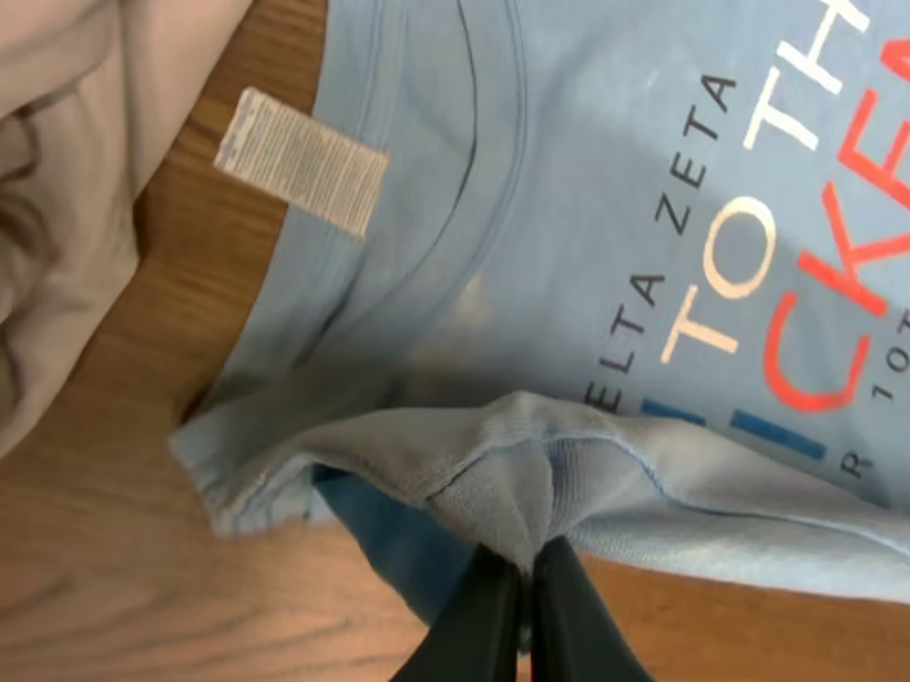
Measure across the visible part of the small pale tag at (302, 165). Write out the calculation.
Real size ≈ 2.6 cm
Edge pixels: (286, 200), (322, 125)
Size in the image = √((322 - 286)² + (200 - 125)²) = 83 px
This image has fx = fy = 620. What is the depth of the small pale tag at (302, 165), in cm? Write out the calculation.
Distance from the camera = focal length × real size / size in the image = 620 × 2.6 / 83 = 19.4 cm
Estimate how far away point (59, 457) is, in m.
0.19
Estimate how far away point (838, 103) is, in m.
0.24
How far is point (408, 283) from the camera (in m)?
0.21
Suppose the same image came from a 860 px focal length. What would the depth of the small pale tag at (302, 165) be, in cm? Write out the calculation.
Distance from the camera = focal length × real size / size in the image = 860 × 2.6 / 83 = 26.9 cm
